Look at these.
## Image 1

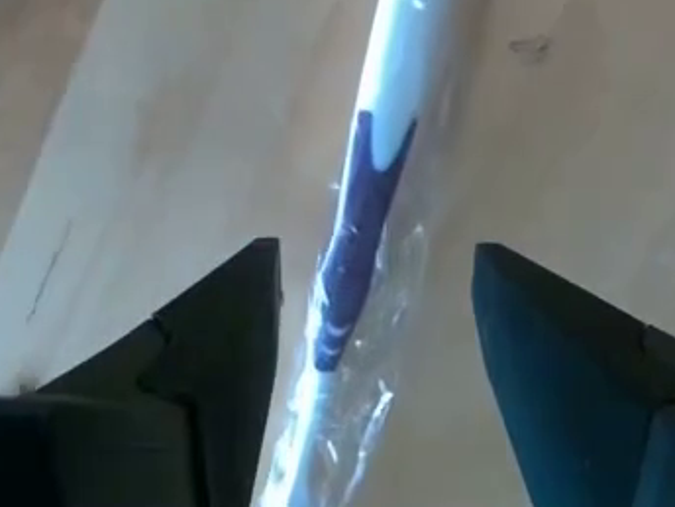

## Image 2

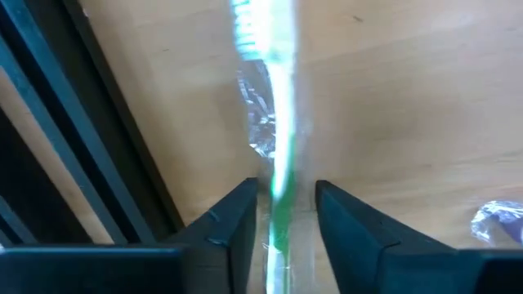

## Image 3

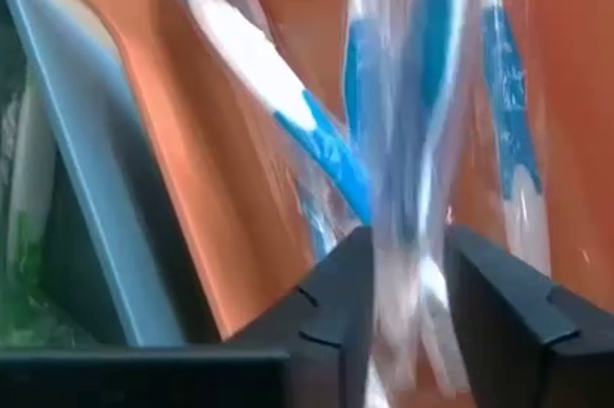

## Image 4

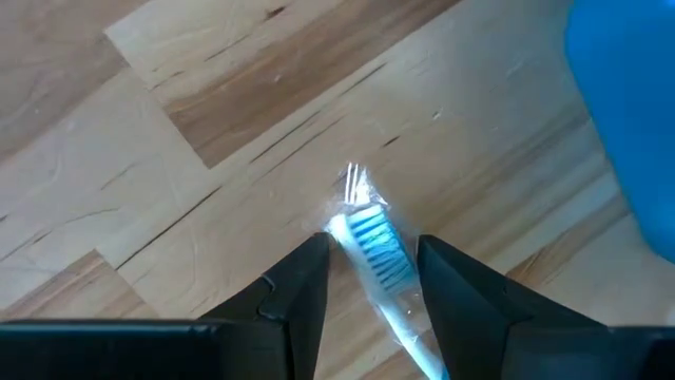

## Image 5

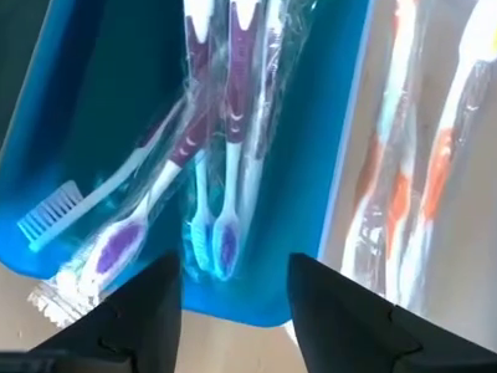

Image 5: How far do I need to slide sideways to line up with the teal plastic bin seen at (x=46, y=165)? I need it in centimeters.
8.2 to the left
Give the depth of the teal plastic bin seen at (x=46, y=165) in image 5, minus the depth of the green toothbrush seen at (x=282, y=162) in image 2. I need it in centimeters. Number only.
9.8
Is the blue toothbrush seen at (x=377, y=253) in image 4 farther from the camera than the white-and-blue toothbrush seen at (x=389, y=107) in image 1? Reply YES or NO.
NO
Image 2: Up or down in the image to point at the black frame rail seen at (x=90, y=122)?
up
